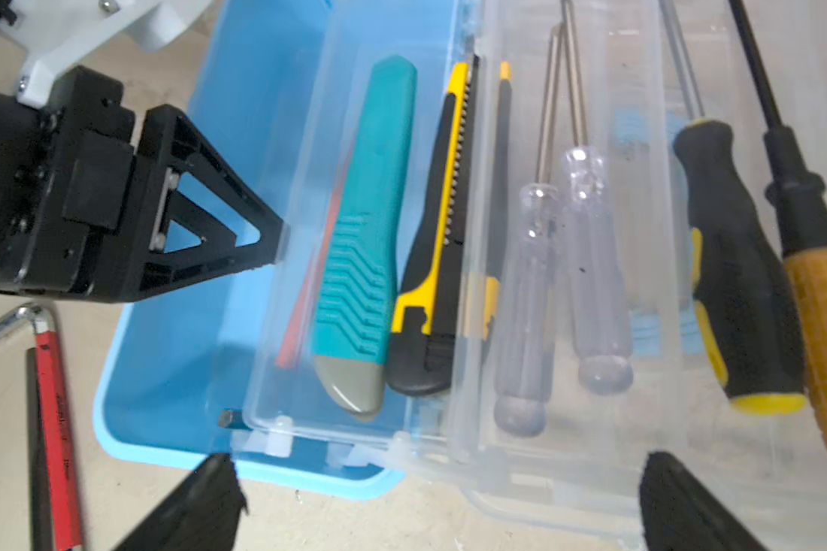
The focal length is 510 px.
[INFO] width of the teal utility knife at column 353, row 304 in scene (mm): 28
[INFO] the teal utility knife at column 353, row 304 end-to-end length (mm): 155
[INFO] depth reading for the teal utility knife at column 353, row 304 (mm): 205
